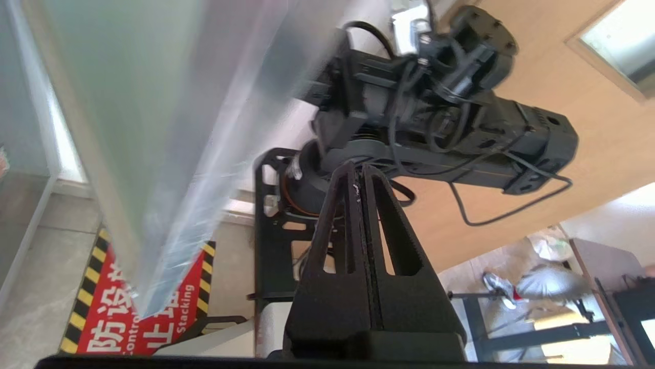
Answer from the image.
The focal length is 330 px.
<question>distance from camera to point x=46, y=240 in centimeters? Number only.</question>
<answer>115.7</answer>
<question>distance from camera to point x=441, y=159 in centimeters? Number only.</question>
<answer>38.3</answer>
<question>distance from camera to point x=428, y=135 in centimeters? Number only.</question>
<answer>32.8</answer>
